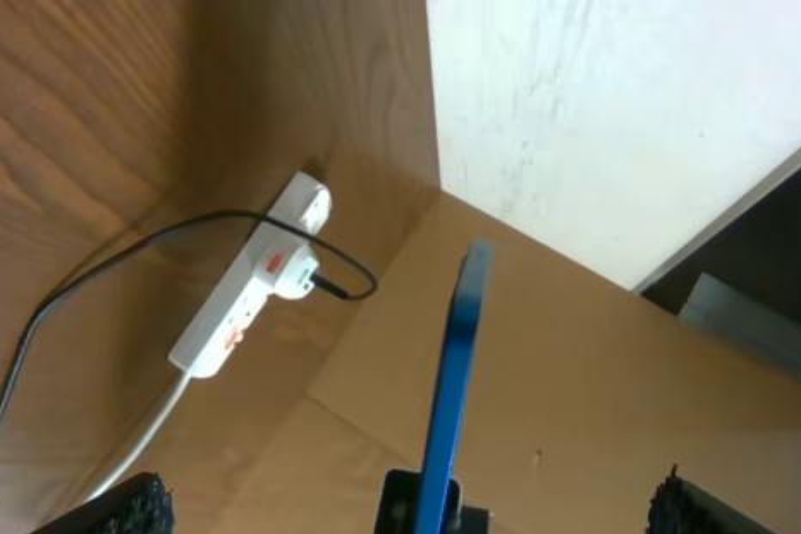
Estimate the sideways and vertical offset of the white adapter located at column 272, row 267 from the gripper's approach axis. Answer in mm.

Left 127 mm, down 110 mm.

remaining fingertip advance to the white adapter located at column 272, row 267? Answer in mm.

385 mm.

